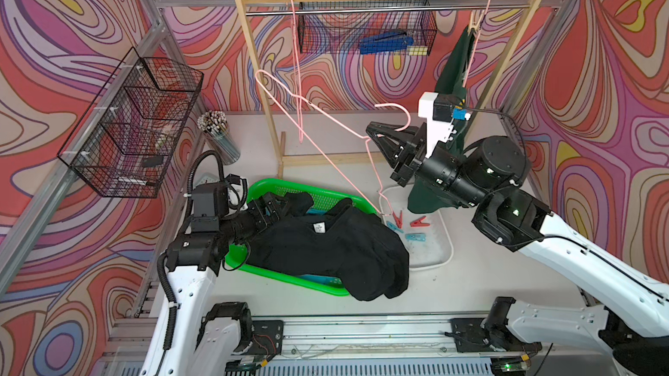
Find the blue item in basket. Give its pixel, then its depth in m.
(378, 43), 0.836 m
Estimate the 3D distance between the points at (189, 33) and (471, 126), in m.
0.926
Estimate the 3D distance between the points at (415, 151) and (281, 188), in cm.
52.2
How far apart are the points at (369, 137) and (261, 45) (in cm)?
68.6
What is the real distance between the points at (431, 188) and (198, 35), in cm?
89.0
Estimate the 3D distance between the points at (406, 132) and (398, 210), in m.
0.528
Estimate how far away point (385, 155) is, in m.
0.517
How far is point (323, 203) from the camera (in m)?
0.920
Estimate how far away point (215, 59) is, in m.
1.088
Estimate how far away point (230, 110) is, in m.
1.253
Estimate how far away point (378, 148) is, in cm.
52.2
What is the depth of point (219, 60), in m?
1.091
